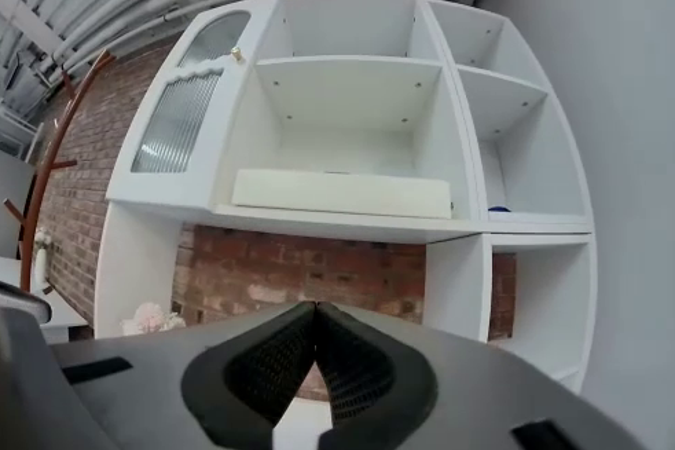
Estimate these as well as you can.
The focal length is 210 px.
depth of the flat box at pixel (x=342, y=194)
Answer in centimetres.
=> Around 27.8cm.
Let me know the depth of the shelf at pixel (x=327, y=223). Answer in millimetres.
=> Around 283mm.
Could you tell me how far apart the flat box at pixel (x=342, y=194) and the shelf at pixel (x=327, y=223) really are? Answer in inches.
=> Around 1.8in.
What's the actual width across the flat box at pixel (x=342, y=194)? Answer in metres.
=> Around 0.057m.
